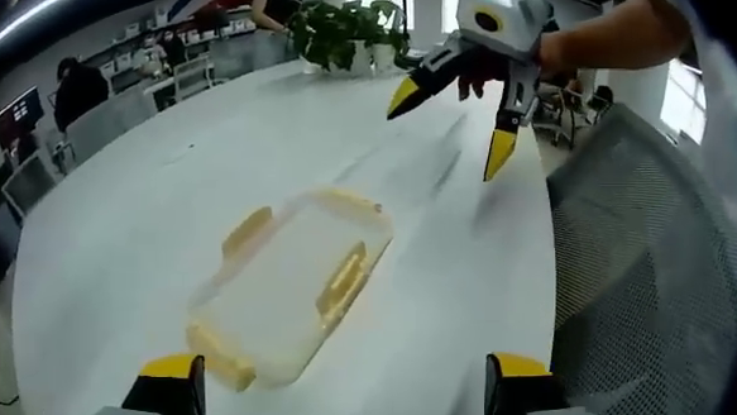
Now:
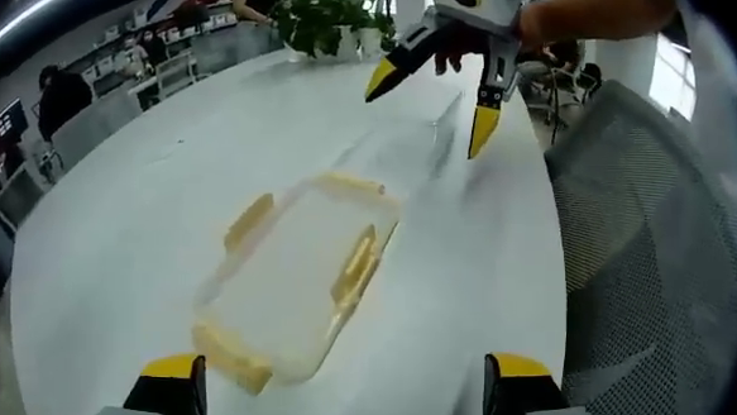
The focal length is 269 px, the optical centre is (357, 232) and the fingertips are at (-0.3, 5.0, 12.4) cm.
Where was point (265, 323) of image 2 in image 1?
[255, 328]
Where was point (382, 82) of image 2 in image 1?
[404, 101]
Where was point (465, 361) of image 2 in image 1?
[460, 368]
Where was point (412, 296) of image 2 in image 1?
[398, 312]
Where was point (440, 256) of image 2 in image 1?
[430, 275]
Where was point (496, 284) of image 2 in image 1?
[485, 303]
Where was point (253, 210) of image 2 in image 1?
[252, 221]
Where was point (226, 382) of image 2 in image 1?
[211, 380]
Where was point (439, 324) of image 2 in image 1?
[423, 340]
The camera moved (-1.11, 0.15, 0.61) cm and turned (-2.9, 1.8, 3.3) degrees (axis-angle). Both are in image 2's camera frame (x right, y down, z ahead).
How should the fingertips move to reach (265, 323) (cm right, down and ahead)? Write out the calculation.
In image 1: (255, 328)
Lens distortion: too large to triangulate
Depth ≈ 16.5 cm
Right of the camera ≈ -6.2 cm
Down from the camera ≈ 6.0 cm
From the fingertips = (right, down, depth) − fingertips = (-6.2, 6.0, 16.5) − (-0.3, 5.0, 12.4) = (-5.9, 1.0, 4.1) cm
Between the fingers? no
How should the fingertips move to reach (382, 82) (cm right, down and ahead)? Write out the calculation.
In image 1: (404, 101)
Lens distortion: too large to triangulate
Depth ≈ 23.3 cm
Right of the camera ≈ 2.5 cm
Down from the camera ≈ -14.7 cm
From the fingertips = (right, down, depth) − fingertips = (2.5, -14.7, 23.3) − (-0.3, 5.0, 12.4) = (2.8, -19.7, 10.9) cm
Between the fingers? no
